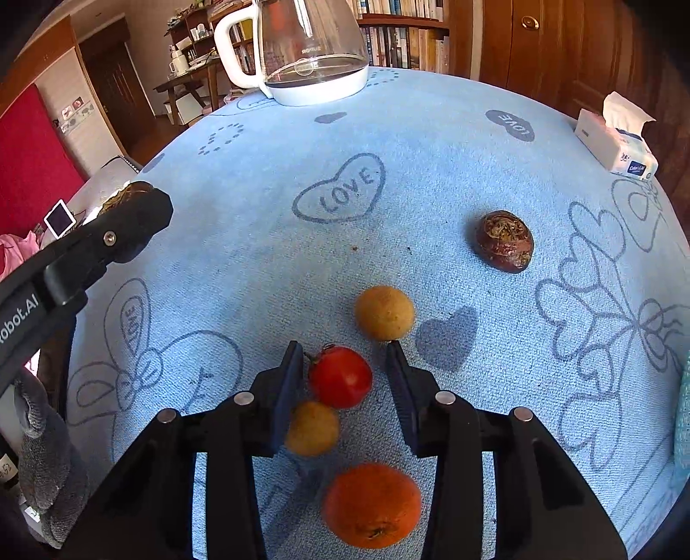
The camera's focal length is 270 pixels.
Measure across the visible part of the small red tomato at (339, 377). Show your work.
Physical size ≈ 2.6 cm
Endpoints: (315, 359), (364, 396)
Apparent size = √((364 - 315)² + (396 - 359)²) = 61 px
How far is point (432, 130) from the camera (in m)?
0.22
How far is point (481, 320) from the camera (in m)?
0.13
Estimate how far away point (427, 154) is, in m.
0.20
